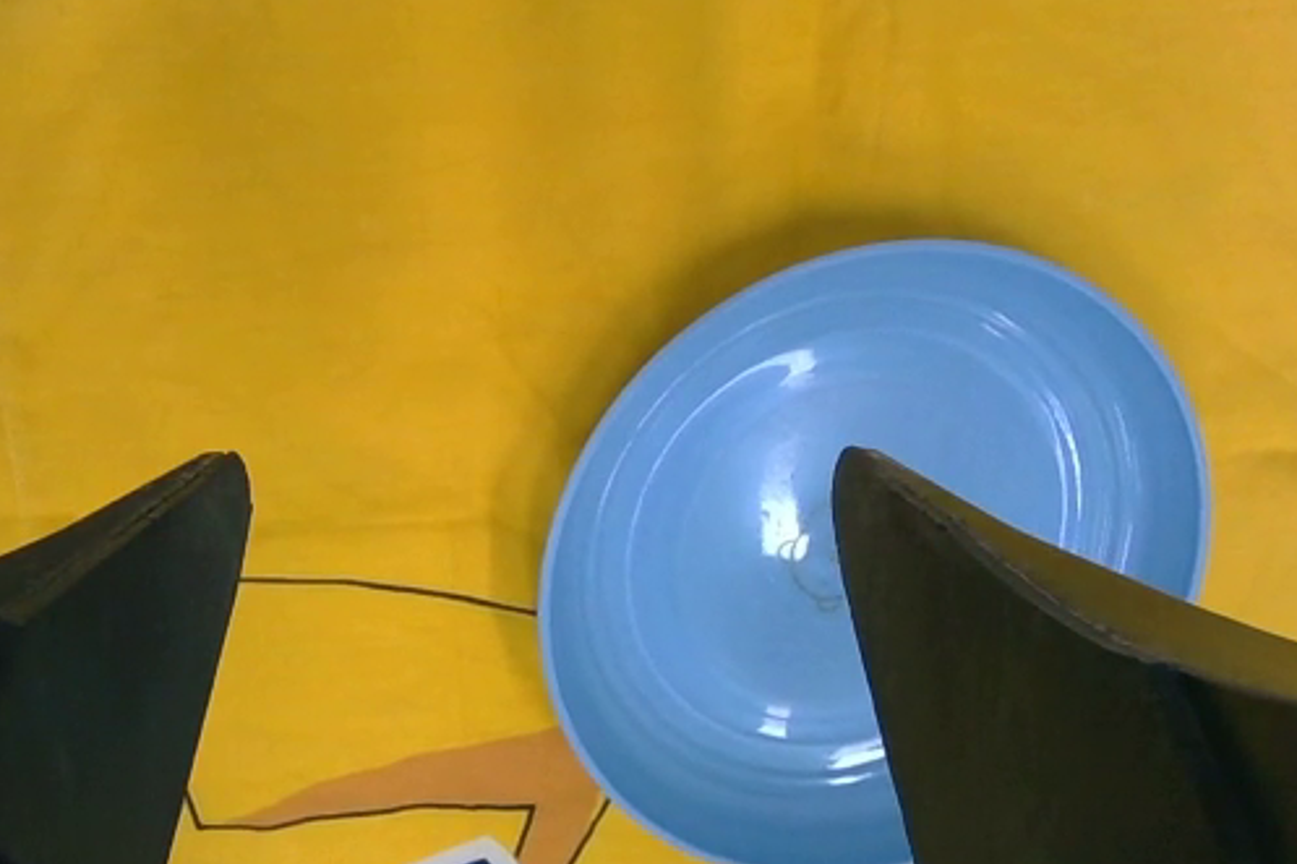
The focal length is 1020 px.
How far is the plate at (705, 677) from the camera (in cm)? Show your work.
True size ≈ 19.4 cm
Edges: (600, 781), (1108, 301)
Size in the image = sqrt((1108 - 600)^2 + (781 - 301)^2) = 699 px
Distance = focal length * true size / size in the image = 1020 * 19.4 / 699 = 28.3 cm
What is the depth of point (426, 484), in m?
0.287
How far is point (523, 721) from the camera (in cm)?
31.3
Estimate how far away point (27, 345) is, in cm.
26.2
